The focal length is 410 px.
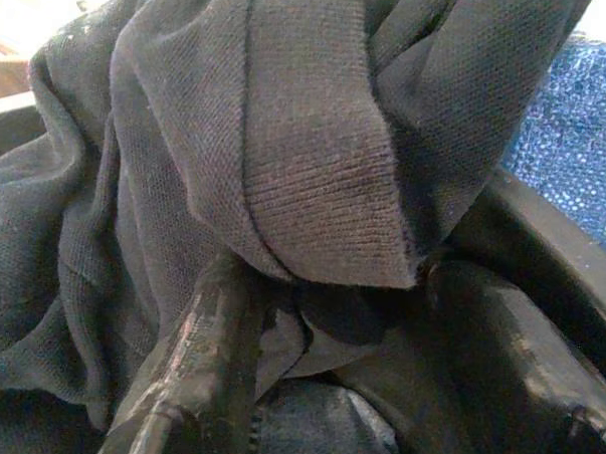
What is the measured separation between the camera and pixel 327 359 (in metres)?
0.12

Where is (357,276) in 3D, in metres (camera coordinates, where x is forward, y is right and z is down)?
(0.071, 0.010, 0.009)

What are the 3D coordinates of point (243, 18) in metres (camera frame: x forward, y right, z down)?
(0.071, -0.010, -0.036)

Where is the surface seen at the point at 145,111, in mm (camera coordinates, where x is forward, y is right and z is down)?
(94, -36, -26)

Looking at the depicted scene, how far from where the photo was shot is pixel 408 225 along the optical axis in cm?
7.4

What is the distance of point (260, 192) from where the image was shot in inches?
2.69

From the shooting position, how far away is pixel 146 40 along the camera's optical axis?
0.274ft

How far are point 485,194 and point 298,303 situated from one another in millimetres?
50

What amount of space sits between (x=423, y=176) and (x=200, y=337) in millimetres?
46

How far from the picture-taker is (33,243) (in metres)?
0.11

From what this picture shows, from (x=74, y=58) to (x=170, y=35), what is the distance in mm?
51

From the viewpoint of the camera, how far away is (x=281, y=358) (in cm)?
11.3

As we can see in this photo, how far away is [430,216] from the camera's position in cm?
7.6

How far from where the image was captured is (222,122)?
7.0cm

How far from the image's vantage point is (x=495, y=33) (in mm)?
64

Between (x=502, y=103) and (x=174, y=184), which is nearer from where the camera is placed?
(x=502, y=103)

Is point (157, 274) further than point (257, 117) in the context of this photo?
Yes

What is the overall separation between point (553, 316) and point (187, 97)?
0.08m

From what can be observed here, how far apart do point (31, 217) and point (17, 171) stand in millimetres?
20

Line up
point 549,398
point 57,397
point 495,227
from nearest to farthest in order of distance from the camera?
point 549,398, point 495,227, point 57,397

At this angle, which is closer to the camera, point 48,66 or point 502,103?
point 502,103

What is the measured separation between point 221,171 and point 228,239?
0.01m

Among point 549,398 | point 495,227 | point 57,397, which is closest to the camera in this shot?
point 549,398
